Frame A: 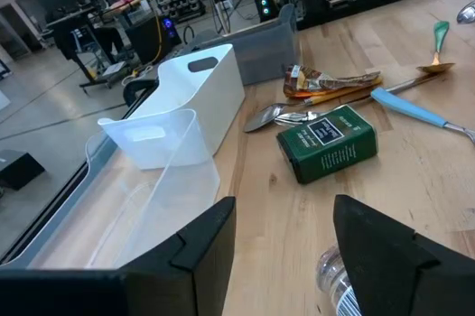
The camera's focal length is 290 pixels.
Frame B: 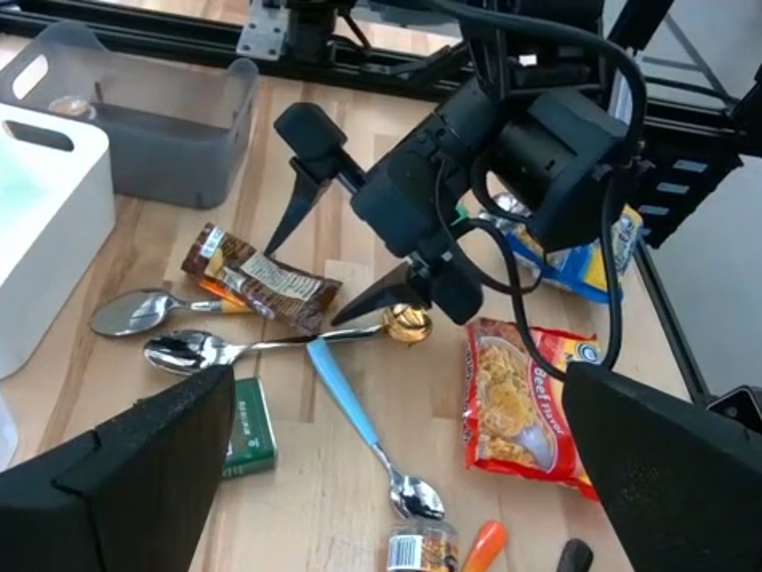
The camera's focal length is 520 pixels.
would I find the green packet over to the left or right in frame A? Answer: Right.
